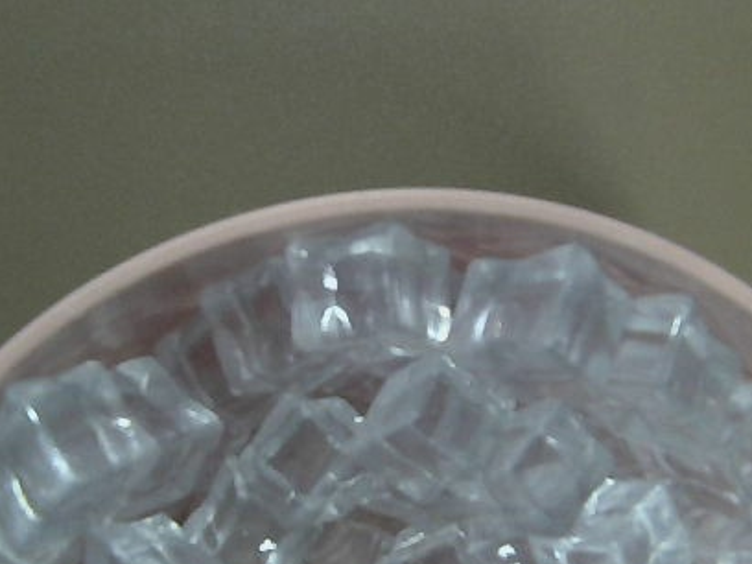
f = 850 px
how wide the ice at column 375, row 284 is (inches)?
Around 1.1 inches across.
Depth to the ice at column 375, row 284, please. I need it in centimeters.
About 15.2 centimeters.
